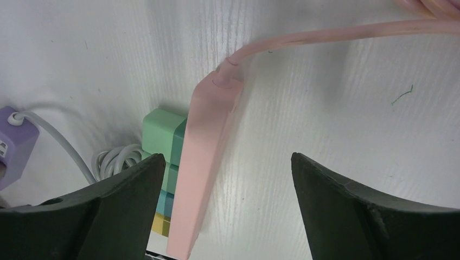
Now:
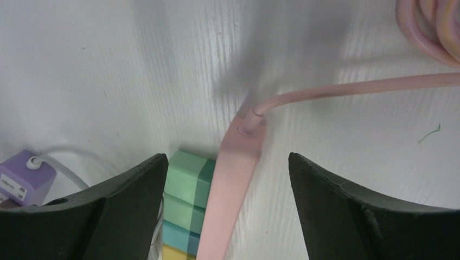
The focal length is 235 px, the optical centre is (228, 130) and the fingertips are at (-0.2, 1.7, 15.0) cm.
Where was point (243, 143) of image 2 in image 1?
[216, 93]
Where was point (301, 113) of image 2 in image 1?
[278, 63]
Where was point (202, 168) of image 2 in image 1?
[178, 125]
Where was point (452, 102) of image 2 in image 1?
[425, 59]
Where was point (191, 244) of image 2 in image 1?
[167, 206]
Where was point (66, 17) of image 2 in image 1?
out of view
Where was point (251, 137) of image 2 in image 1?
[227, 88]
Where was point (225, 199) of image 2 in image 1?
[199, 157]
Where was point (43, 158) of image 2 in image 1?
[25, 114]
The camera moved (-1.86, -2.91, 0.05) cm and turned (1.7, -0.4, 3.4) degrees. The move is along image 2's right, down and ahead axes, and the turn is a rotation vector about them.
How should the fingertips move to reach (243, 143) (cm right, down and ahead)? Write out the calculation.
Same point in image 1: (216, 93)
Lens distortion: small
Corrected for the turn = (216, 93) rotated by (-1.7, 0.4, -3.4) degrees = (216, 101)
Shift in y = 101 − 143 = -42 px
Pixels from centre = 101 − 130 = -29 px
Depth = (focal length × move down − pixels from centre × move ahead) / shift = (235 × (-2.91) − (-29) × 0.05) / (-42) = (-683.85 − (-1.45)) / (-42) = -682.4 / (-42) = 16.2 cm
Right of the camera = (x − centre x) × depth / focal length = (243 − 228) × 16.2 / 235 = 1.0 cm
Down from the camera = (y − centre y) × depth / focal length = (143 − 130) × 16.2 / 235 = 0.9 cm
Offset = (right, down, depth) − fingertips = (1.0, 0.9, 16.2) − (-0.2, 1.7, 15.0) = (1.2, -0.8, 1.2) cm
Would the fingertips close on that exact spot? maybe
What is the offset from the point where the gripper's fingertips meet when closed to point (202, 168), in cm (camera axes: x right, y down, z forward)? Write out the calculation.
Same point in image 1: (178, 125)
Lens distortion: small
Corrected for the turn = (178, 125) rotated by (-1.7, 0.4, -3.4) degrees = (180, 135)
Shift in y = 135 − 168 = -33 px
Pixels from centre = 135 − 130 = 5 px
Depth = (focal length × move down − pixels from centre × move ahead) / shift = (235 × (-2.91) − 5 × 0.05) / (-33) = (-683.85 − 0.25) / (-33) = -684.1 / (-33) = 20.7 cm
Right of the camera = (x − centre x) × depth / focal length = (202 − 228) × 20.7 / 235 = -2.3 cm
Down from the camera = (y − centre y) × depth / focal length = (168 − 130) × 20.7 / 235 = 3.3 cm
Offset = (right, down, depth) − fingertips = (-2.3, 3.3, 20.7) − (-0.2, 1.7, 15.0) = (-2.1, 1.6, 5.7) cm
Would the fingertips close on that exact spot? no
